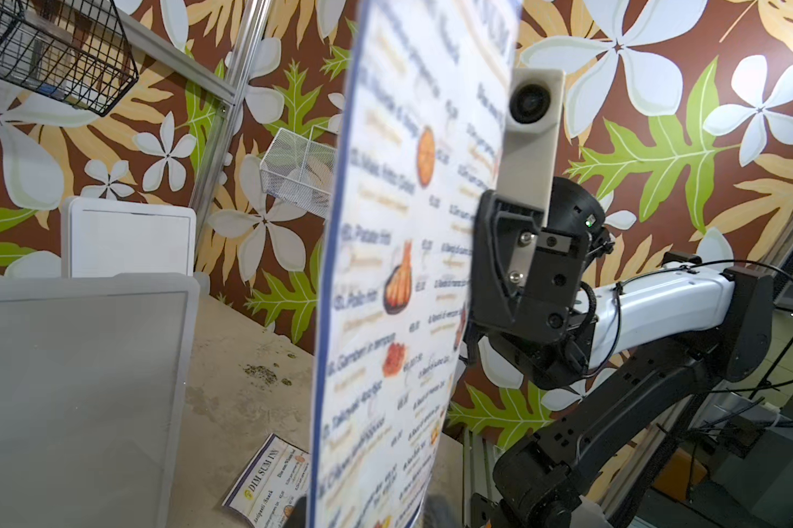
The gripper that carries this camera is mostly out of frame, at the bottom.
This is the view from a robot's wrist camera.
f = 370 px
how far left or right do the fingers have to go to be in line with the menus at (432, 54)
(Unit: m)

right by 0.010 metres

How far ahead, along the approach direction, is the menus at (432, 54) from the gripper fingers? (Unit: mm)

about 14 millimetres

